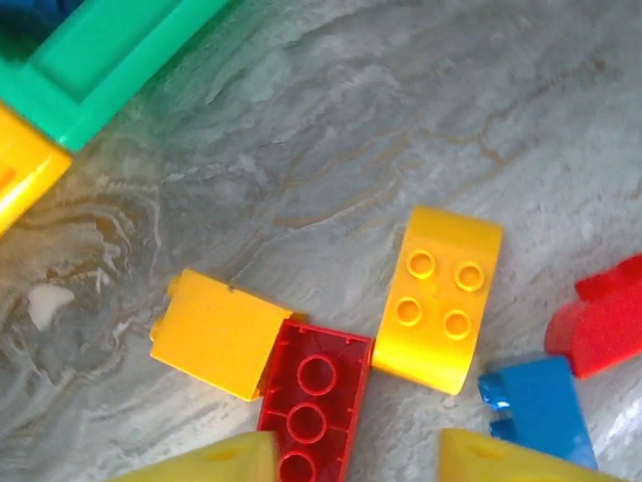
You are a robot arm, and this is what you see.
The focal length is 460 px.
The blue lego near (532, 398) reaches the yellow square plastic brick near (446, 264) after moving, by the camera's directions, 2.4 cm left, 4.1 cm up and 1.2 cm forward.
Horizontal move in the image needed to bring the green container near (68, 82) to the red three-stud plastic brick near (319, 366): right.
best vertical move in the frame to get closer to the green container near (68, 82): up
